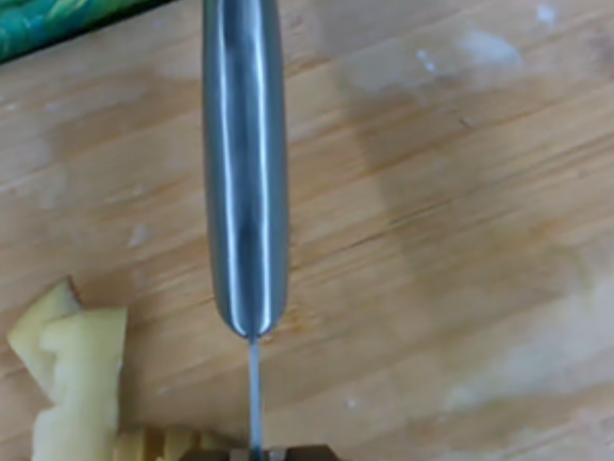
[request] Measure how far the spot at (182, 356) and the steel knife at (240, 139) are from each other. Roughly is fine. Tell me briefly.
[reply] ~13 centimeters
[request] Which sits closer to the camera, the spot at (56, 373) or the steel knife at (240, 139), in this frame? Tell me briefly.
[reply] The nearer one is the steel knife at (240, 139).
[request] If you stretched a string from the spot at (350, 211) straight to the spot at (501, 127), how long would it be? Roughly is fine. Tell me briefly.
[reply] Estimated: 6 centimeters.
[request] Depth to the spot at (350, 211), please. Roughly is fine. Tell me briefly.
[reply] It's about 29 centimeters away.
